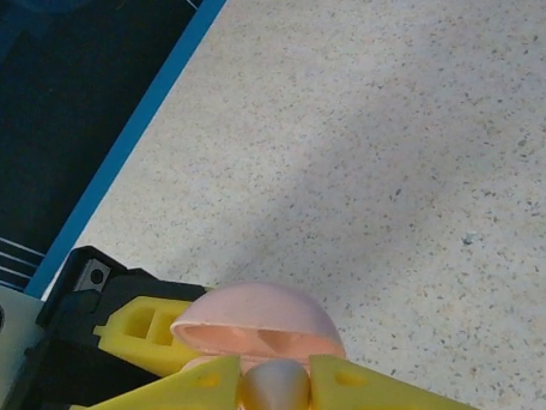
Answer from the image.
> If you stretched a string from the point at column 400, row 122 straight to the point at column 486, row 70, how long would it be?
Approximately 70 millimetres.
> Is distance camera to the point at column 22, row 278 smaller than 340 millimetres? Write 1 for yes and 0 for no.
0
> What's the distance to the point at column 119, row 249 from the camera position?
Approximately 534 millimetres.
